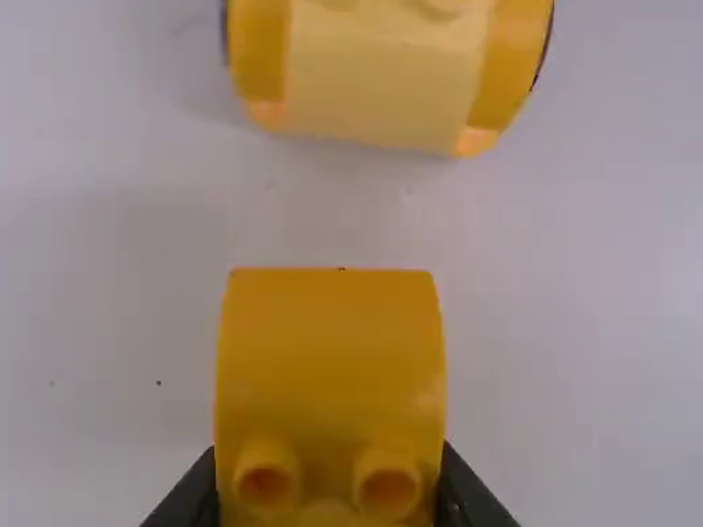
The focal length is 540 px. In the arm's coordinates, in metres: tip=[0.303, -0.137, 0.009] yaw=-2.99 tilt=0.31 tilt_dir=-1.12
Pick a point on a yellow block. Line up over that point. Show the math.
Yellow block: at (329, 366)
Where the gripper would land: (328, 470)
Gap right in the image ≈ 0.003 m
Gap up in the image ≈ 0.026 m
Image right, in the arm's axes = (cos(yaw), sin(yaw)) = (cos(-2.99), sin(-2.99)) = (-0.989, -0.151)
Image up, in the arm's axes = (-sin(yaw), cos(yaw)) = (0.151, -0.989)
Move = gap right × image right + gap up × image up = 0.003 × (-0.989, -0.151) + 0.026 × (0.151, -0.989) = (0.001, -0.026) m
Goal = tip + move = (0.303, -0.137) + (0.001, -0.026) = (0.304, -0.163) m
Distance to move = √(0.001² + (-0.026)²) = 0.026 m
Lined up to begin with (within 0.02 m)? 0.026 ≥ 0.02, so no
